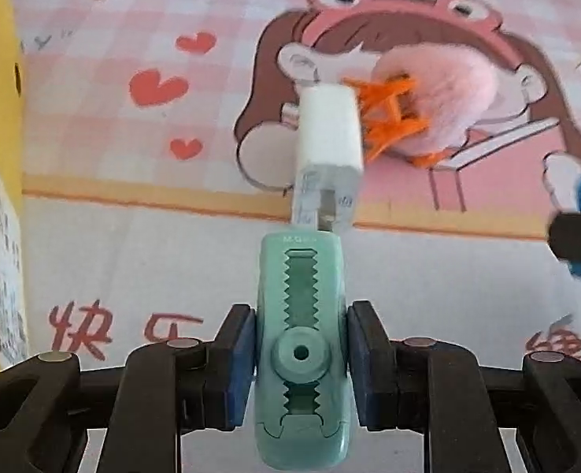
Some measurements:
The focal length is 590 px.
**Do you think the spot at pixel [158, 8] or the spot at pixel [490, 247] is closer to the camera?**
It's the spot at pixel [490, 247].

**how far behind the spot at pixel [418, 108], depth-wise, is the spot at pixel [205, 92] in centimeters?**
Roughly 6.0 centimeters.

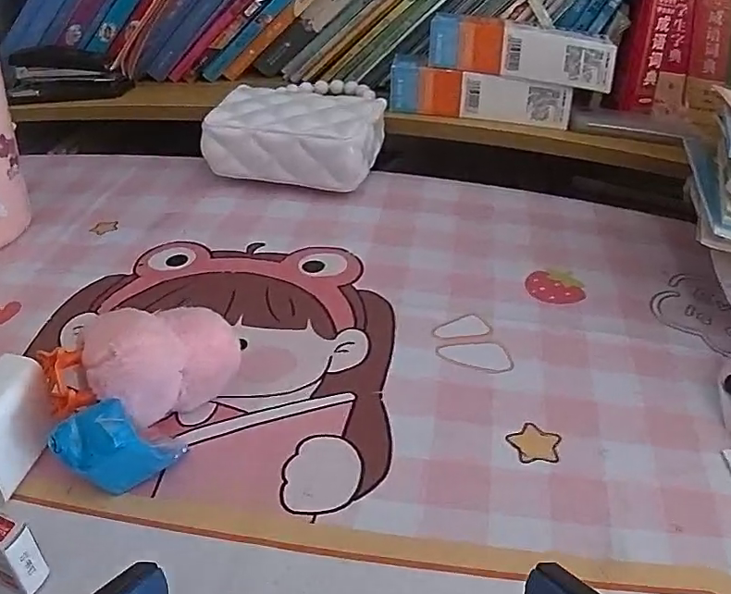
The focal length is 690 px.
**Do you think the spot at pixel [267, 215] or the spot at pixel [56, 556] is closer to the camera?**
It's the spot at pixel [56, 556].

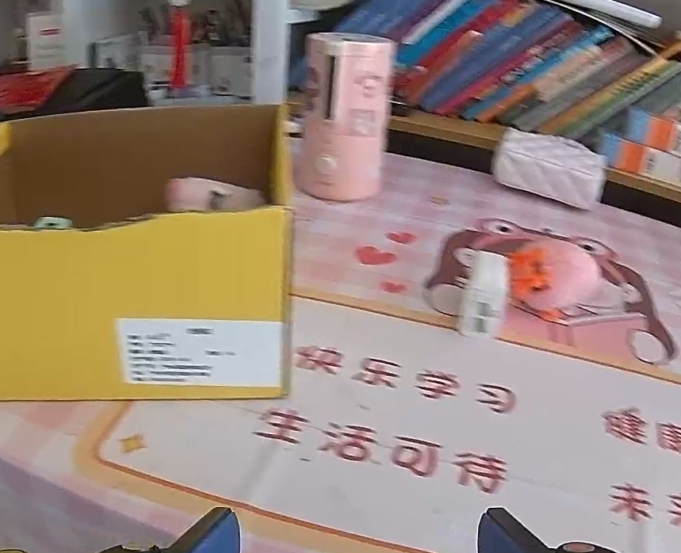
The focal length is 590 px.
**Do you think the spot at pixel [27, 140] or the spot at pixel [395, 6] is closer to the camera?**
It's the spot at pixel [27, 140].

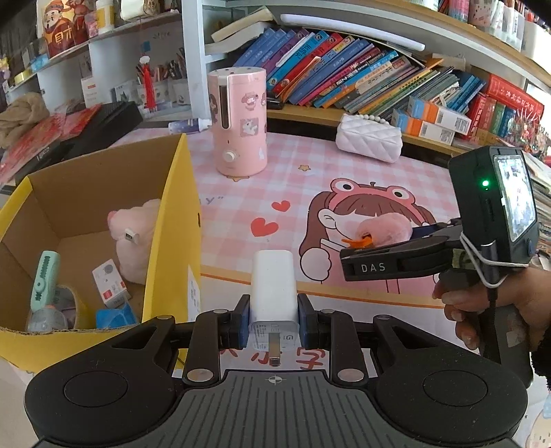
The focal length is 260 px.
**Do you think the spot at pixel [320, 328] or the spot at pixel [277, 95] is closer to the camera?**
It's the spot at pixel [320, 328].

